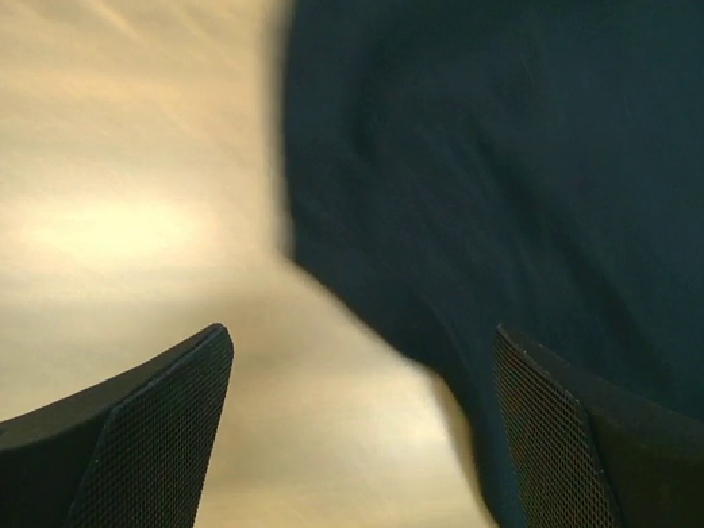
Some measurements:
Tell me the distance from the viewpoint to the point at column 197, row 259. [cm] About 24.2 centimetres.
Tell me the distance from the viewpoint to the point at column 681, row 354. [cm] About 31.7 centimetres.
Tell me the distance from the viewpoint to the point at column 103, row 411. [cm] About 8.8 centimetres.
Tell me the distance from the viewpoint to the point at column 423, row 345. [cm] About 27.2 centimetres.
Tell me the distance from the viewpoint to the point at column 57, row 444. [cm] About 7.4 centimetres.
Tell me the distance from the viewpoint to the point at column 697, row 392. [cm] About 32.1 centimetres.
